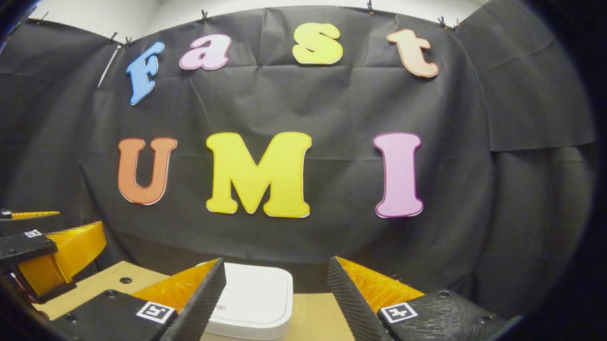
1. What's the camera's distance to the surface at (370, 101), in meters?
Estimated at 0.661 m.
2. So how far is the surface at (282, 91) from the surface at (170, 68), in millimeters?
Roughly 547 mm.
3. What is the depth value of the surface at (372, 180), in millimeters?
Somewhere near 639 mm.
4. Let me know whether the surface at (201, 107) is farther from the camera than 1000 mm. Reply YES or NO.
NO
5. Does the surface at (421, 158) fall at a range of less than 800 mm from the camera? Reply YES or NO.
YES
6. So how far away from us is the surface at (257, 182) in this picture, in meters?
Approximately 0.656 m.
